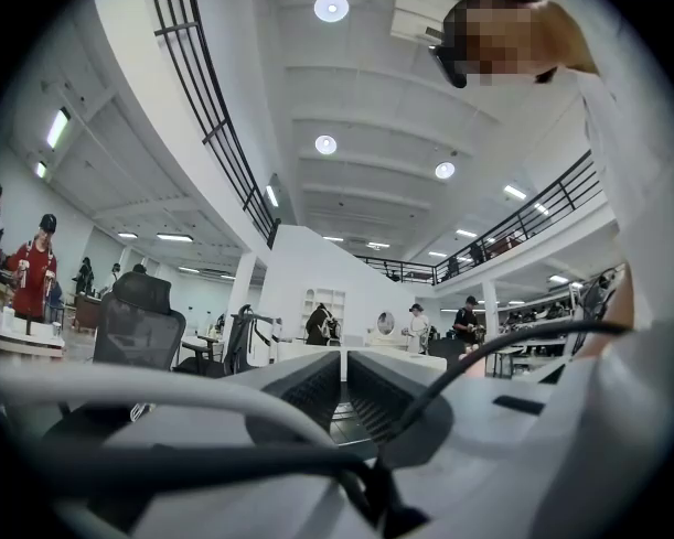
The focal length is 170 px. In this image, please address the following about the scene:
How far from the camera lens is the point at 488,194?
15.086ft

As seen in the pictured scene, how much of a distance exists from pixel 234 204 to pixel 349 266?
118.79 inches

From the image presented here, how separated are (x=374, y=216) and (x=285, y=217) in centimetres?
380.1

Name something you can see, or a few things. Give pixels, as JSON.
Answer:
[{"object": "mezzanine railing", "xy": [207, 116]}]

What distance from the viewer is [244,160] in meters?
2.632

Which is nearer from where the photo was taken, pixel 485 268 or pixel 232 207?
pixel 232 207

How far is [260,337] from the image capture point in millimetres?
2540

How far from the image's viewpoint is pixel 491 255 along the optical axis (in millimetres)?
3870

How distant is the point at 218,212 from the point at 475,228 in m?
9.076

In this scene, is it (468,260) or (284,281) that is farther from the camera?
(468,260)

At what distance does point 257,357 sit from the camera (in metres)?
2.439

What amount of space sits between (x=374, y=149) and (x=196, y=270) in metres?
7.627

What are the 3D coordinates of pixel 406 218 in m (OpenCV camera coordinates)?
(3.078, -2.251, 6.842)

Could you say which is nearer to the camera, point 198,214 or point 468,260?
point 198,214

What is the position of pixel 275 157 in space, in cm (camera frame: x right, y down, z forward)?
(-168.9, -305.5, 384.4)

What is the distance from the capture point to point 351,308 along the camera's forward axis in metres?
4.022

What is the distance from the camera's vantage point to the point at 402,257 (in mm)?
8913

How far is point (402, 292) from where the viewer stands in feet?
14.340
